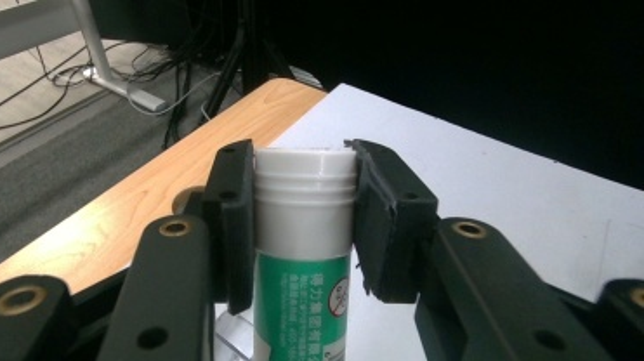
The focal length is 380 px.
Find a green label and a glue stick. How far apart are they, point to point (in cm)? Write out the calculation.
Green label: pixel (299, 311), depth ~ 9.9 cm
Glue stick: pixel (304, 177), depth ~ 9.5 cm
Difference in the image plane ~ 3.5 cm
Depth difference = 9.9 - 9.5 = 0.4 cm
Total distance = sqrt(difference in the image plane**2 + depth difference**2) = sqrt(3.5**2 + 0.4**2) = 3.5 cm
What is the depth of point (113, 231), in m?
0.34
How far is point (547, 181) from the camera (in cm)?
36.0
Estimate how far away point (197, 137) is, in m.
0.43
